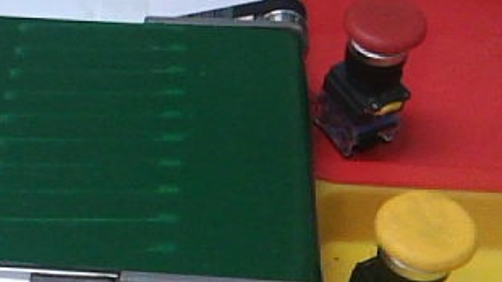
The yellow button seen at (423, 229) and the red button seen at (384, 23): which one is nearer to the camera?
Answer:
the yellow button
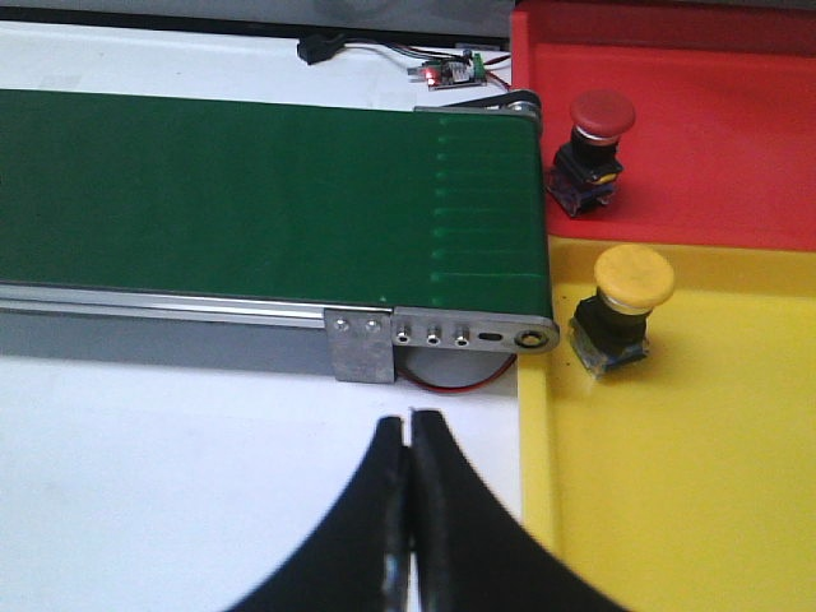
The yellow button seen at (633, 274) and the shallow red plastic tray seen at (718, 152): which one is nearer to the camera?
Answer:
the yellow button
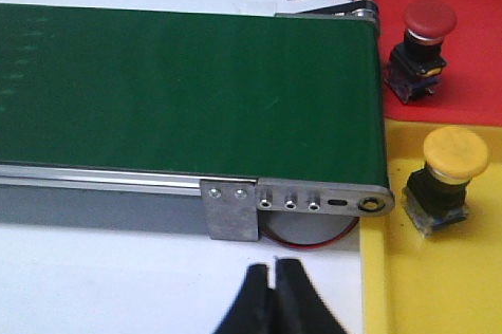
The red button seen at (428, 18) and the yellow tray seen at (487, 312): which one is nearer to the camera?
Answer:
the yellow tray
